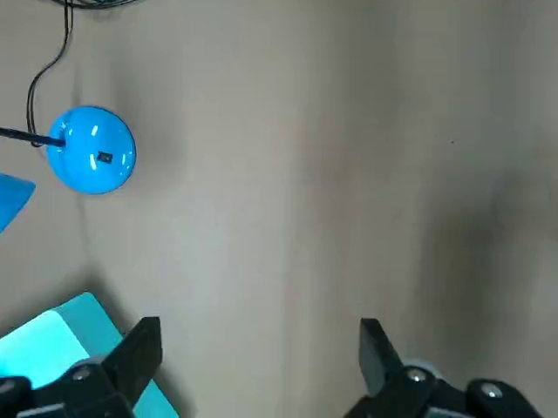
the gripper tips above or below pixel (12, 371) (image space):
above
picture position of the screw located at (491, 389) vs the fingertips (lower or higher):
lower
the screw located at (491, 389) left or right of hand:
right
